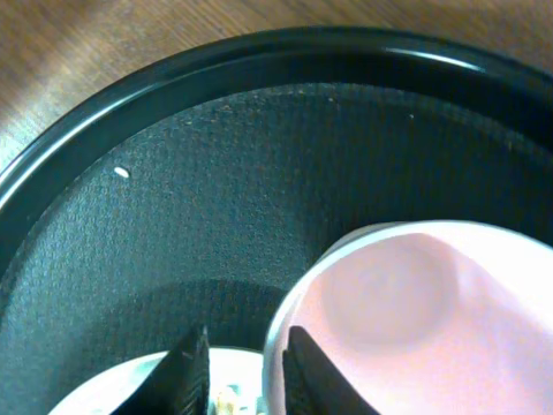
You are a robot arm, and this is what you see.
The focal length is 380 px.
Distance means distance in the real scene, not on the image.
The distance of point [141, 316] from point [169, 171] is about 2.7 in.
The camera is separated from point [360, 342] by 6.3 in.
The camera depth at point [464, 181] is 6.6 in.
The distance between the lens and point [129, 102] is 5.9 in.
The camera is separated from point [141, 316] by 6.7 in.
